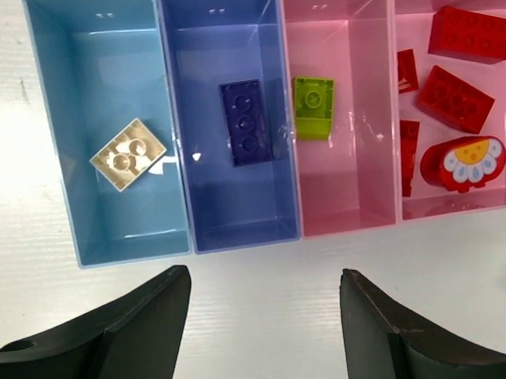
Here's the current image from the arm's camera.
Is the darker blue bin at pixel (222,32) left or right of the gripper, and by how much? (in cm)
It's 3.7 cm to the left.

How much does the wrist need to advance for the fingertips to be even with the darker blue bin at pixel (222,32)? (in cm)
23.0 cm forward.

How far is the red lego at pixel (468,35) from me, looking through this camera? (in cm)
Its depth is about 31.8 cm.

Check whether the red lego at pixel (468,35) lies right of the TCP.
yes

